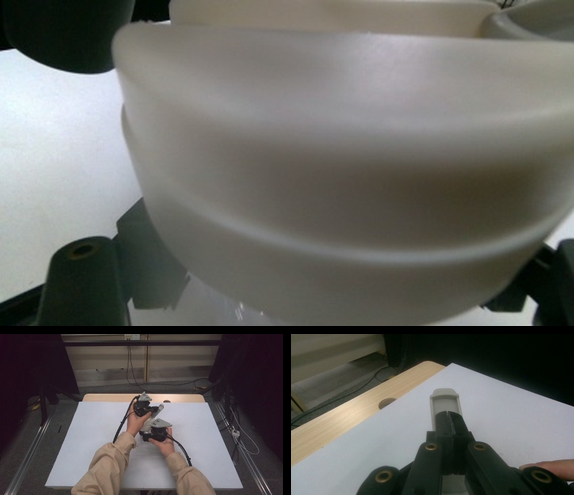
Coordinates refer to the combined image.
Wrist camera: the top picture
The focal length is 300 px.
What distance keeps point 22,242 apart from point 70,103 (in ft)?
0.470

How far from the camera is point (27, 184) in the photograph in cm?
17.3

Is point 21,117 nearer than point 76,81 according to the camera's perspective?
Yes

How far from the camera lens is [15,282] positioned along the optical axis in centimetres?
12.9

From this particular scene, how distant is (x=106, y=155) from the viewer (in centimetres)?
19.6

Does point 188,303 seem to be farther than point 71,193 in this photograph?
No

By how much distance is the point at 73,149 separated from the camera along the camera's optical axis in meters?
0.199

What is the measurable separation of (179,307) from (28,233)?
0.092 metres

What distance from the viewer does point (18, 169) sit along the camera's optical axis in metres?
0.182

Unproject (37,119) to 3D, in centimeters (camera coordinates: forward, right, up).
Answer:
(22.5, -19.2, 3.4)

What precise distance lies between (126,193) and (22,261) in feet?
0.176

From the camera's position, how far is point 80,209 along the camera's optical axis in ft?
0.527

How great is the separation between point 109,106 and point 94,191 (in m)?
0.103

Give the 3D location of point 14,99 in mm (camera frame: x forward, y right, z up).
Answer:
(244, -227, 52)

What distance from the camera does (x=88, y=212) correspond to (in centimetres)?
16.0

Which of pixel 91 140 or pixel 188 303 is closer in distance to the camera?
pixel 188 303

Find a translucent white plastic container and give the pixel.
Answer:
(353,169)

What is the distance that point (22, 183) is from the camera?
0.174 metres
